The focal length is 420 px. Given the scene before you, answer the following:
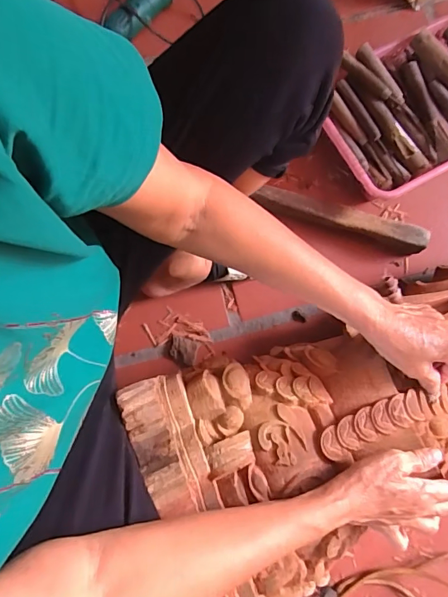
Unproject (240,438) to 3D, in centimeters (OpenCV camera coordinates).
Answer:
(1.9, 14.5, 45.8)

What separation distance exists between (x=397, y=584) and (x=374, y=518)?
297 millimetres

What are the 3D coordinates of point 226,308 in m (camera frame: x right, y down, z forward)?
(0.006, 0.015, 0.688)

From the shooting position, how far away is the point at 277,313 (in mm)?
693

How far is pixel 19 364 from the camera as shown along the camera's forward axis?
0.301m

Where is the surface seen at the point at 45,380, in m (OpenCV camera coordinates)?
(-0.135, 0.061, 0.335)

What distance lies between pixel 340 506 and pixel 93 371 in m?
0.253

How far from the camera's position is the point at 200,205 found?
0.358m

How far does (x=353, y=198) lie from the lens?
0.705 metres

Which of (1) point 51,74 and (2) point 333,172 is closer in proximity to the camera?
(1) point 51,74

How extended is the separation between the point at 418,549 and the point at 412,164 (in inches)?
22.43

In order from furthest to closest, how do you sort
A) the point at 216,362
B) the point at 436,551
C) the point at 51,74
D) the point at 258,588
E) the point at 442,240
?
the point at 442,240 → the point at 436,551 → the point at 216,362 → the point at 258,588 → the point at 51,74

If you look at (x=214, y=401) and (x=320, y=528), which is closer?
(x=320, y=528)

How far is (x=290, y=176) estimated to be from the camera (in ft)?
2.319

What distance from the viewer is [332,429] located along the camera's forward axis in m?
0.459

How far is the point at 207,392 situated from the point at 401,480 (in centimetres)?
21.0

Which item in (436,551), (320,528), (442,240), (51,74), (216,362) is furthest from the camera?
(442,240)

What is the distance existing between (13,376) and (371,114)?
619 millimetres

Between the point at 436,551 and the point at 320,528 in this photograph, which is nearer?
the point at 320,528

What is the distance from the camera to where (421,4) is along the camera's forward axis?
0.766 metres

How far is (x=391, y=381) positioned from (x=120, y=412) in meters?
0.293

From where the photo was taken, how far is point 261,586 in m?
0.442

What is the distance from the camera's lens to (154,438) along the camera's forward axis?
0.457 metres
